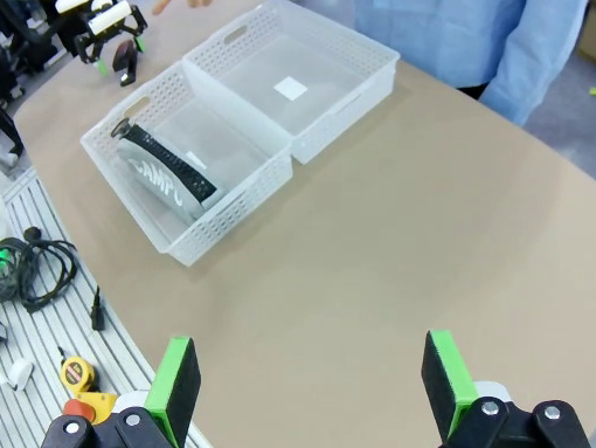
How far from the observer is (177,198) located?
520 mm

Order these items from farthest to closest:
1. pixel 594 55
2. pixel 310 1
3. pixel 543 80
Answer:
pixel 310 1
pixel 594 55
pixel 543 80

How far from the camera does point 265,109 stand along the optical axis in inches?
26.08

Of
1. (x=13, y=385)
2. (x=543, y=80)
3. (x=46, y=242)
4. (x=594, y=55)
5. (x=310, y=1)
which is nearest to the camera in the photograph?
(x=543, y=80)

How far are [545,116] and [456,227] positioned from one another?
61.37 inches

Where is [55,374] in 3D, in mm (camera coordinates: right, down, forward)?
(-443, 274, 653)

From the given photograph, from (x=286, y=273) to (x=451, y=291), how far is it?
202 mm

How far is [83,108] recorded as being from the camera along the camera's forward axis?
0.776m

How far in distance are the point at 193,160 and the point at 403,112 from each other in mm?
321

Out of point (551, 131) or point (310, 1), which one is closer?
point (551, 131)

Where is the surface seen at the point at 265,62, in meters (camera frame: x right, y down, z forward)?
(-0.058, -0.288, 0.721)

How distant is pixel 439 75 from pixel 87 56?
666 millimetres

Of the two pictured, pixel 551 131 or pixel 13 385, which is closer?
pixel 13 385

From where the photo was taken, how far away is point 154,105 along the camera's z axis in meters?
0.671

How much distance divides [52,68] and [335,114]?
2.883m

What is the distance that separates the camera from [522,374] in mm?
411

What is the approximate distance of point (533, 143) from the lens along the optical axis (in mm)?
547

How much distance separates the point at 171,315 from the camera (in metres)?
0.525

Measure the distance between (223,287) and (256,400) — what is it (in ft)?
0.493

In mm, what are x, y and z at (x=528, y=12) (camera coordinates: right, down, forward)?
(329, -303, 492)

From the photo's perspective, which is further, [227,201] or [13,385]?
[13,385]

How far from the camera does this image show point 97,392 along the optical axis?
24.71 inches

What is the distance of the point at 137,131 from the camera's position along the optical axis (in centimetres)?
56.8
